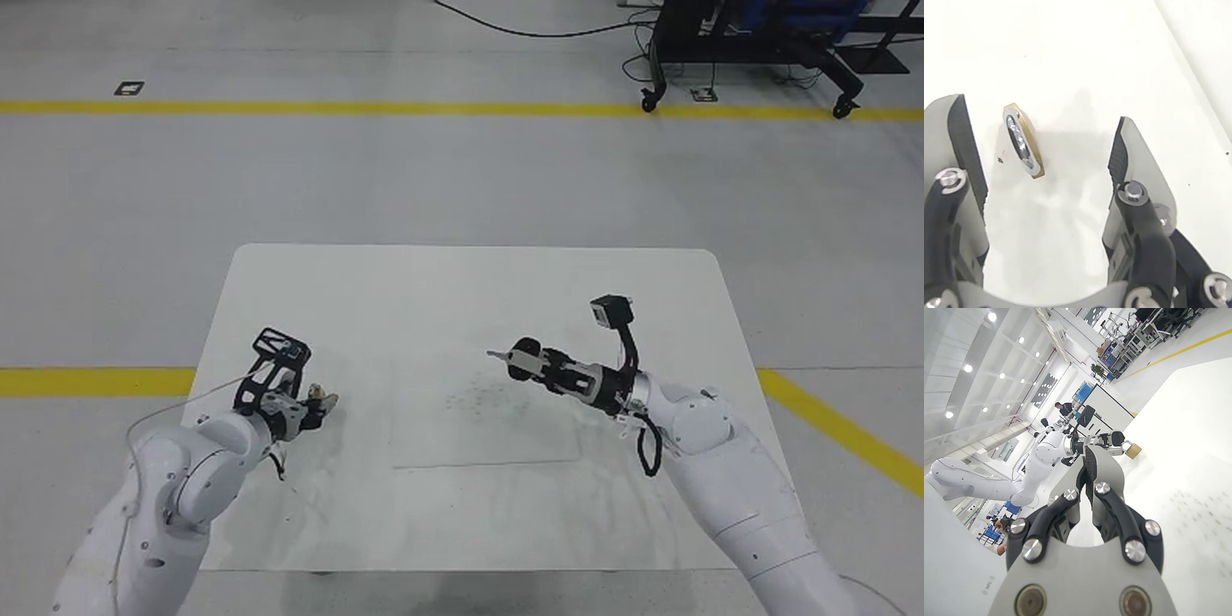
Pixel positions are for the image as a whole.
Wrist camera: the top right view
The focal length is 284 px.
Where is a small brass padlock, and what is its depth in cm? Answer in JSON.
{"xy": [1023, 150], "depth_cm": 16.8}
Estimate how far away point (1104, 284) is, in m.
0.191
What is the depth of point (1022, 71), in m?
0.199
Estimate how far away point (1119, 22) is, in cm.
19.9
